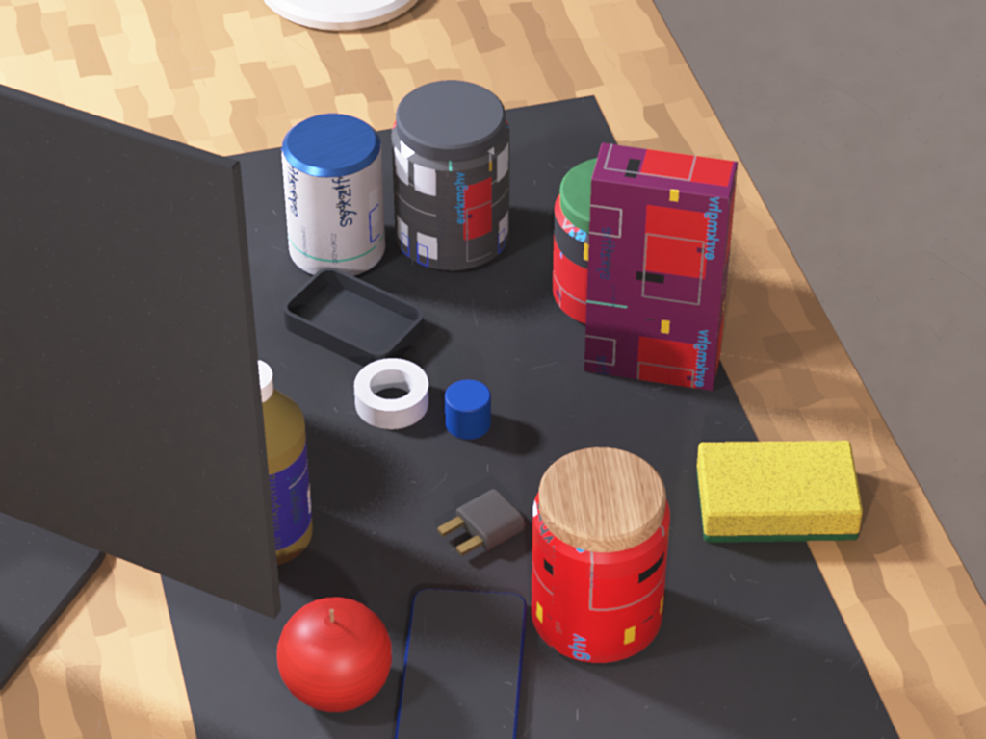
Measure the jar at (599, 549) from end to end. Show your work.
Real size: about 14.3 cm
Edge pixels: (596, 662), (603, 448)
Size in the image = sqrt((603 - 596)^2 + (662 - 448)^2) = 214 px
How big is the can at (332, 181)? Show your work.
Real size: about 11.7 cm
Edge pixels: (330, 113), (336, 267)
Size in the image = sqrt((336 - 330)^2 + (267 - 113)^2) = 154 px
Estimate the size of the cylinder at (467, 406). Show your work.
Real size: about 4.2 cm
Edge pixels: (467, 380), (467, 439)
Size in the image = 439 - 380 = 59 px
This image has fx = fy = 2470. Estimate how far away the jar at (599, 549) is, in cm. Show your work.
Distance = focal length * real size / size in the image = 2470 * 14.3 / 214 = 165.1 cm
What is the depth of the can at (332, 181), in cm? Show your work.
Distance = focal length * real size / size in the image = 2470 * 11.7 / 154 = 187.7 cm
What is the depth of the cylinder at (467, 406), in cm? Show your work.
Distance = focal length * real size / size in the image = 2470 * 4.2 / 59 = 175.8 cm
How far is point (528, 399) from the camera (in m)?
1.806
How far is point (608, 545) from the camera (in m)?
1.548
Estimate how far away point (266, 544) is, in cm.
147.1
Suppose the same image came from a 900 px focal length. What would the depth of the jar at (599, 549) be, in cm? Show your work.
Distance = focal length * real size / size in the image = 900 * 14.3 / 214 = 60.1 cm
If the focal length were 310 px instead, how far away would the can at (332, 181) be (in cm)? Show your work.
Distance = focal length * real size / size in the image = 310 * 11.7 / 154 = 23.6 cm
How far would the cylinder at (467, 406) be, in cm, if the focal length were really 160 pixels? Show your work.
Distance = focal length * real size / size in the image = 160 * 4.2 / 59 = 11.4 cm
